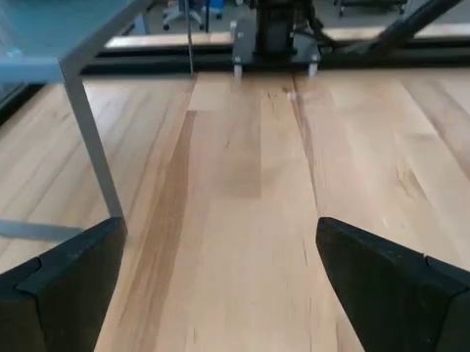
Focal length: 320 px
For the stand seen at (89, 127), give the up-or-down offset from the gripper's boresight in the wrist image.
2.0 cm up.
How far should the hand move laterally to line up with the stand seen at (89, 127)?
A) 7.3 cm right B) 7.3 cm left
B
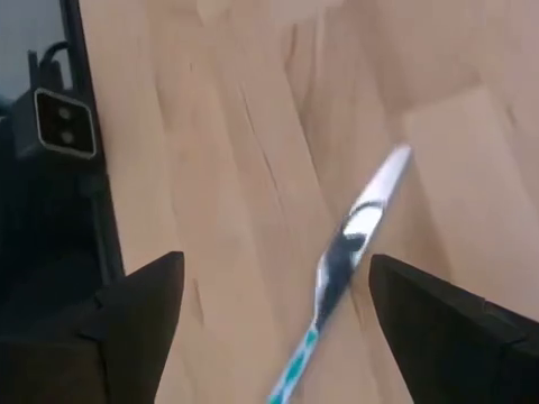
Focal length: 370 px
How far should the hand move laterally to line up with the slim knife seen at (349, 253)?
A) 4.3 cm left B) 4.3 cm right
B
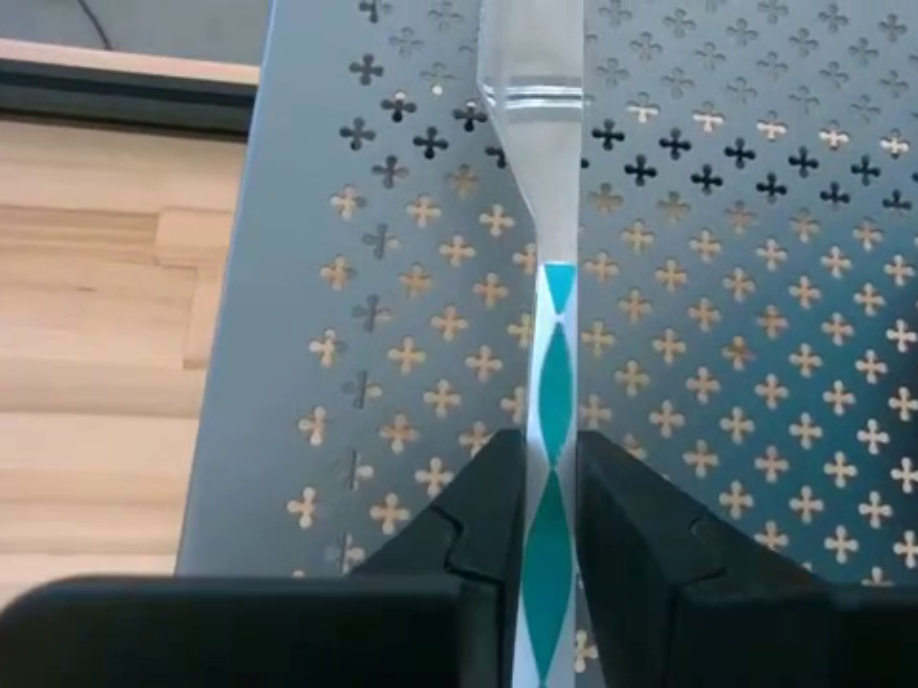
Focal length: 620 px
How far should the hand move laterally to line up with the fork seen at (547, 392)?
0.2 cm left.
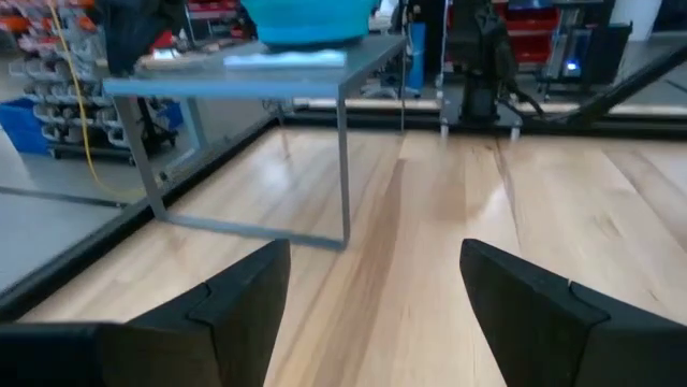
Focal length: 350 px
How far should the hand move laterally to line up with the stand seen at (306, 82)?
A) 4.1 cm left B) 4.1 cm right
A
